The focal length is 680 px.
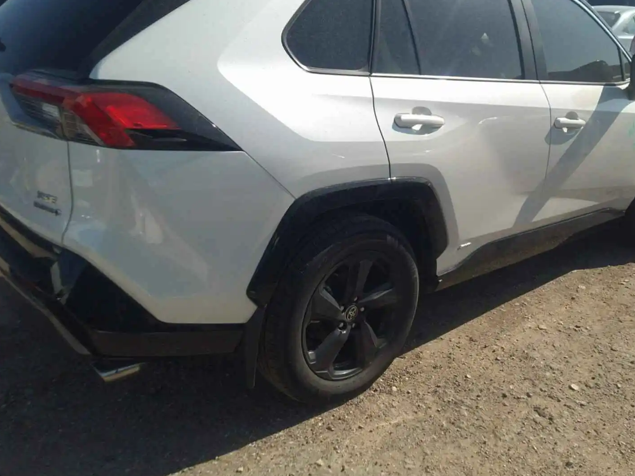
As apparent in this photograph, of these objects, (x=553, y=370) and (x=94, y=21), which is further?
(x=553, y=370)

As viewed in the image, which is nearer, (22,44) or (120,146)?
(120,146)

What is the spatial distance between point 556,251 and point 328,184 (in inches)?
112

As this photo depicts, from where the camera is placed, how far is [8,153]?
242 cm

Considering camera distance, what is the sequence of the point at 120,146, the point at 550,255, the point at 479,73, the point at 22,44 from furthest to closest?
1. the point at 550,255
2. the point at 479,73
3. the point at 22,44
4. the point at 120,146

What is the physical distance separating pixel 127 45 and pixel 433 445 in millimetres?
1846

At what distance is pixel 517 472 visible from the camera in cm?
253

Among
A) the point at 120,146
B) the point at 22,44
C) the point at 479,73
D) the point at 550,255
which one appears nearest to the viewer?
the point at 120,146

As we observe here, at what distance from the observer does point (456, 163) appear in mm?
2879

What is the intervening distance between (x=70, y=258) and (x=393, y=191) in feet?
3.99

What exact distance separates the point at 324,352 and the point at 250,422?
1.40 ft

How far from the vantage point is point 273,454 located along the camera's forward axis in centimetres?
262

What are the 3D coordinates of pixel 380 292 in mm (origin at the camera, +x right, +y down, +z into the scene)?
(267, 227, 2838)

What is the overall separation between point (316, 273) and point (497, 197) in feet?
3.67

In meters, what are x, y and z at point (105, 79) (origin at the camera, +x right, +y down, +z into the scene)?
(-0.65, -0.49, 2.09)

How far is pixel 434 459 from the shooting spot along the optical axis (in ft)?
8.49

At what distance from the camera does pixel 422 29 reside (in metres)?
2.86

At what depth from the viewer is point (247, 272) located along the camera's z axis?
2338 millimetres

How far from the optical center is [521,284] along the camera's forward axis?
414cm

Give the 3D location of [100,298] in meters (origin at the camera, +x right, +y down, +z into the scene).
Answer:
(-0.68, 0.19, 2.18)

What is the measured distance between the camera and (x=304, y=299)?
2512 mm

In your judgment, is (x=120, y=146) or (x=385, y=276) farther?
(x=385, y=276)

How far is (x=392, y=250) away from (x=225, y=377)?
965mm
